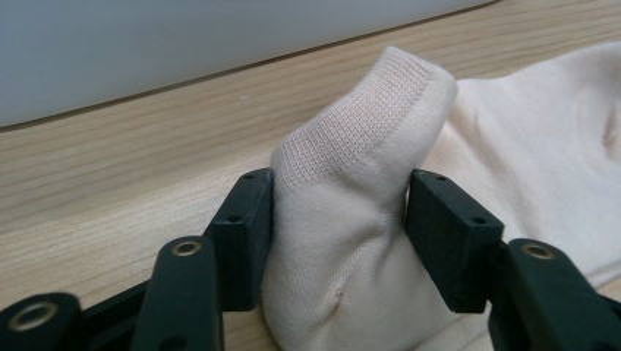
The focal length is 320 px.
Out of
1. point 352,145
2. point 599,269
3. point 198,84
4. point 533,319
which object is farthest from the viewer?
point 198,84

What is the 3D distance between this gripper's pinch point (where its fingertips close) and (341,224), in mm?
28

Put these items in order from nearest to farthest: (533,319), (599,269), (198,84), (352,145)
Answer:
(533,319), (352,145), (599,269), (198,84)

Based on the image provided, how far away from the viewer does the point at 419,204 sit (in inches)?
3.42

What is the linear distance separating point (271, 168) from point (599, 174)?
131mm

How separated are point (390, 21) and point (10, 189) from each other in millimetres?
171

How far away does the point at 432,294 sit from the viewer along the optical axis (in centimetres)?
8.4

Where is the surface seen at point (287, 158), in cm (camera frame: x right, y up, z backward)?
(-0.7, 0.5, -9.2)

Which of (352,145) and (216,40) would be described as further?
(216,40)

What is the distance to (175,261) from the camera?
0.059 meters

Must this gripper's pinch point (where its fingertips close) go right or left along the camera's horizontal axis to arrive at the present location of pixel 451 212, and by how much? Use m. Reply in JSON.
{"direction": "right", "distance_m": 0.022}

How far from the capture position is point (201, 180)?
11.8 centimetres

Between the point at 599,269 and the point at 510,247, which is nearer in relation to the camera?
the point at 510,247

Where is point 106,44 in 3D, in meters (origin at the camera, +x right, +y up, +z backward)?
(-0.068, 0.044, -0.105)

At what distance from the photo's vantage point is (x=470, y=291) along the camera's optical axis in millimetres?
68

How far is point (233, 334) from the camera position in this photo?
0.093m

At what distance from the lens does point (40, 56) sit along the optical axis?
3.96 inches

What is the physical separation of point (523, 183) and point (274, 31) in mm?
116

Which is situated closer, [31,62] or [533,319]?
[533,319]

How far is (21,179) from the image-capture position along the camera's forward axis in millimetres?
114

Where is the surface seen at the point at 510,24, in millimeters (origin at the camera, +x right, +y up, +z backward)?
(108, 82, -170)

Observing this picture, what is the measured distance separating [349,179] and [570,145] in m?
0.107

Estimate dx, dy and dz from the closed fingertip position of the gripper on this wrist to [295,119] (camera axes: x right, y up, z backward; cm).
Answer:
(-1.6, 3.1, -1.9)

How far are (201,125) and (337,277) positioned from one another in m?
0.083

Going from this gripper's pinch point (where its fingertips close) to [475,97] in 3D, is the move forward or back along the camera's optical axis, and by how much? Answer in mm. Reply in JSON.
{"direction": "forward", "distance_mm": 23}

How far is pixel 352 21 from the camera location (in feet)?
0.470

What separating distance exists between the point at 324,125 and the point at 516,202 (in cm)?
8.3
